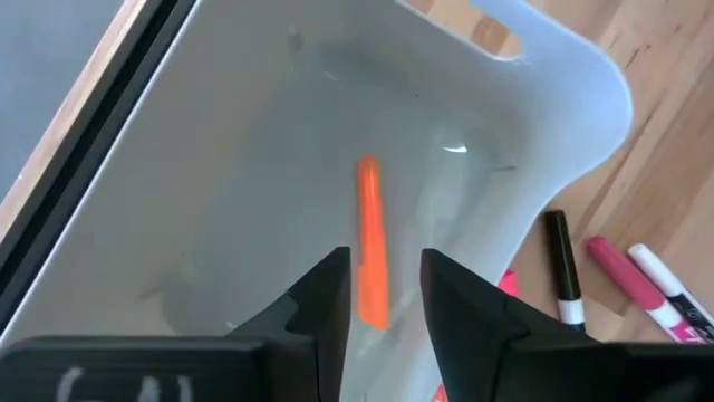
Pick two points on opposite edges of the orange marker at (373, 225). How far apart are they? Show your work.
True size ≈ 8.4 cm
Edges: (373, 155), (373, 326)
Apparent size = 326 - 155 = 171 px
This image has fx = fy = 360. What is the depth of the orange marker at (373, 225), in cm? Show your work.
Distance from the camera = focal length * true size / apparent size = 360 * 8.4 / 171 = 17.7 cm
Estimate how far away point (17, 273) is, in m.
0.172
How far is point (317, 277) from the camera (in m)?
0.082
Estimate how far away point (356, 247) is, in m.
0.182
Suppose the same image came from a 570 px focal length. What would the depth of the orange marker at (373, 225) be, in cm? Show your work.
Distance from the camera = focal length * true size / apparent size = 570 * 8.4 / 171 = 28.0 cm
